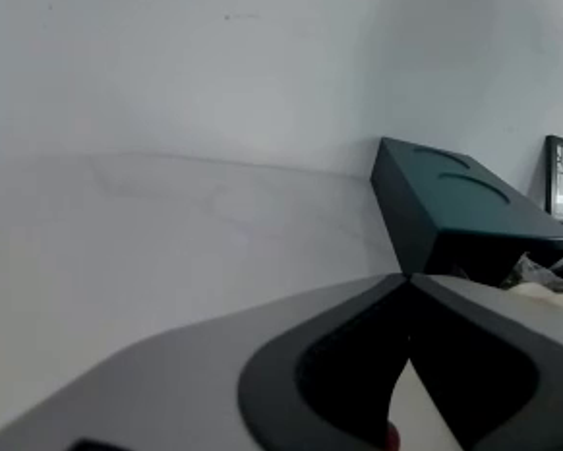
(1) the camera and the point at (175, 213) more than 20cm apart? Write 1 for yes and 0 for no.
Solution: 1
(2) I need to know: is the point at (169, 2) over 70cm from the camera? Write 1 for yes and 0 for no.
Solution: 0
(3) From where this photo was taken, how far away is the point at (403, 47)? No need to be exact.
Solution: 31cm
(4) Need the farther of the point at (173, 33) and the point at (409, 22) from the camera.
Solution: the point at (173, 33)
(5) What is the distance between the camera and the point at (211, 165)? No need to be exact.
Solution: 37cm
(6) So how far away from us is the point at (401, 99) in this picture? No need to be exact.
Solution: 34cm
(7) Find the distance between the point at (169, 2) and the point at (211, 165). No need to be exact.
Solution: 21cm
